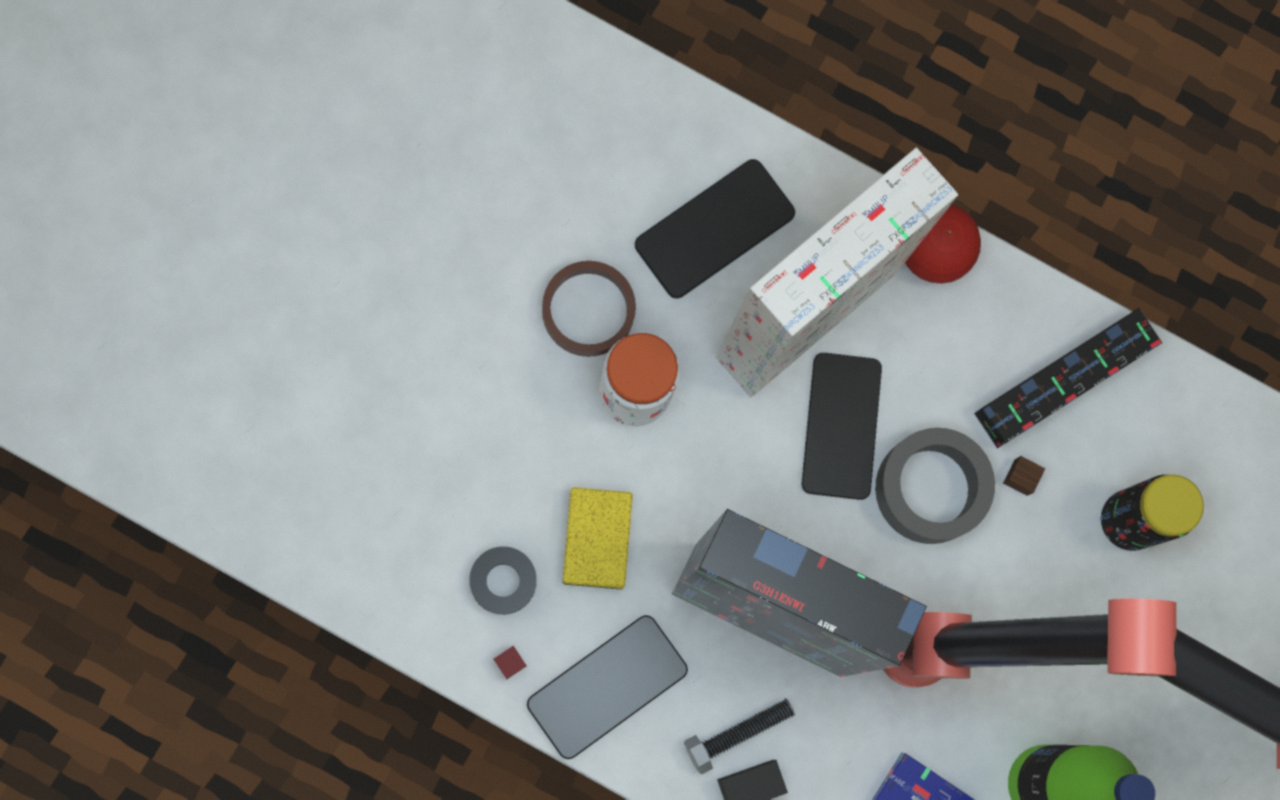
Distance of the spot at pixel (x=934, y=254) from the lens (feet)? No need to be exact.
7
Which is more close to camera, the spot at pixel (x=209, y=642) or the box seen at (x=833, y=272)?
box seen at (x=833, y=272)
What is the distance between the camera and the spot at pixel (x=1252, y=695) (feet)? No need to be exact.
5
What's the distance to the phone seen at (x=607, y=687) from the camera position (feet)? No need to be exact.
6
